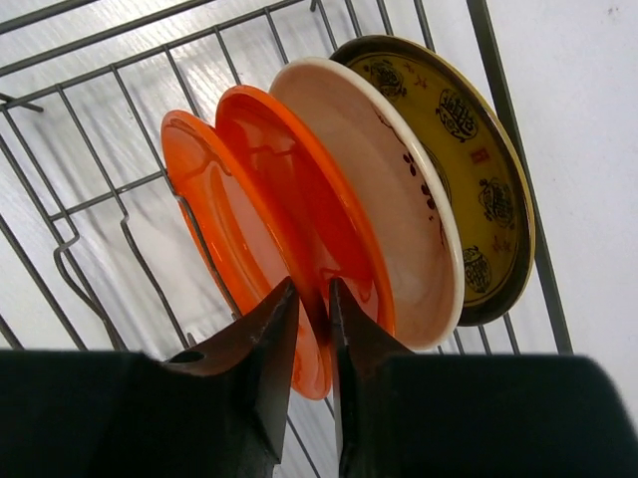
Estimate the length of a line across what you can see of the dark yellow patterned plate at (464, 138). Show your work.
Actual span ≈ 12.3 cm
Edges: (390, 37), (517, 299)
Span in pixels = √((517 − 390)² + (299 − 37)²) = 291 px
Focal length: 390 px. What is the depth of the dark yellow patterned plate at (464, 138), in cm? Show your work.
Distance = focal length × actual span ÷ span in pixels = 390 × 12.3 ÷ 291 = 16.5 cm
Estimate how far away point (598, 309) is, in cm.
33.6
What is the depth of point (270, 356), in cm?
8.1
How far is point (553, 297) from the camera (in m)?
0.325
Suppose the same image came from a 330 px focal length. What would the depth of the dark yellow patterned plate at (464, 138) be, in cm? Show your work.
Distance = focal length × actual span ÷ span in pixels = 330 × 12.3 ÷ 291 = 13.9 cm
